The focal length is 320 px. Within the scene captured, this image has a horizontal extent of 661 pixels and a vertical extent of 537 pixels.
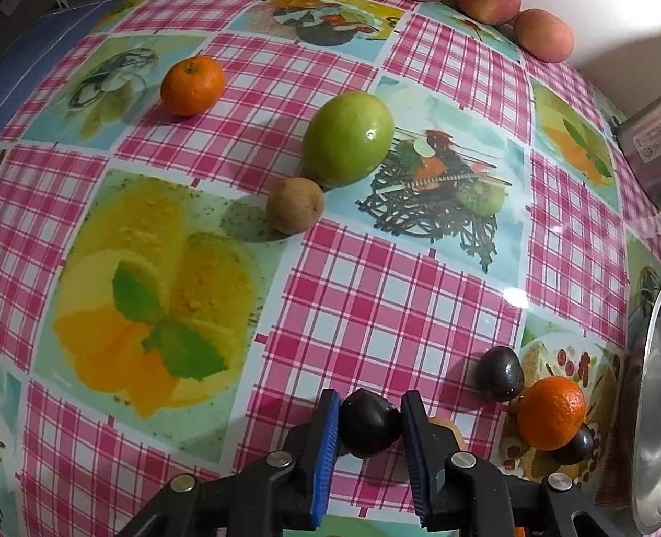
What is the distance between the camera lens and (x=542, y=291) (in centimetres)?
16.0

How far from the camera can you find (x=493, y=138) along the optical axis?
18.8 cm

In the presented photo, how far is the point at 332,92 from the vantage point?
176 millimetres

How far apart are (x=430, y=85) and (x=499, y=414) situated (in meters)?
0.213

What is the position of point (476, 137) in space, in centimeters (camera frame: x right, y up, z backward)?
(9.3, 9.1, -18.5)

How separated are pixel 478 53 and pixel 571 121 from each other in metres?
0.111

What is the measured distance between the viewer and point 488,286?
155 millimetres

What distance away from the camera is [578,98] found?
0.247m

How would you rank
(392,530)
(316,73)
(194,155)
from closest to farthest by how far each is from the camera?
(392,530) → (194,155) → (316,73)

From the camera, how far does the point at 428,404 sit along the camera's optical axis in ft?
0.436

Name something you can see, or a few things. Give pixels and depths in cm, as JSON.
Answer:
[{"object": "dark plum", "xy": [368, 429], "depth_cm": 10.2}, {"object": "tablecloth", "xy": [386, 301], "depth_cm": 14.4}]

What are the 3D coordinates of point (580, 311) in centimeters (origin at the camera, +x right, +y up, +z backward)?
(16.3, -2.3, -16.2)

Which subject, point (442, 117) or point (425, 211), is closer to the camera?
point (425, 211)

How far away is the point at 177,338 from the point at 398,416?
0.317 ft

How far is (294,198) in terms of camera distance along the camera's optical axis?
0.424 ft

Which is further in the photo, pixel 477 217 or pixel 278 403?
pixel 477 217

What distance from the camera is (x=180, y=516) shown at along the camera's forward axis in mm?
47

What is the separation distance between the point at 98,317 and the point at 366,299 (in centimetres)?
12.8
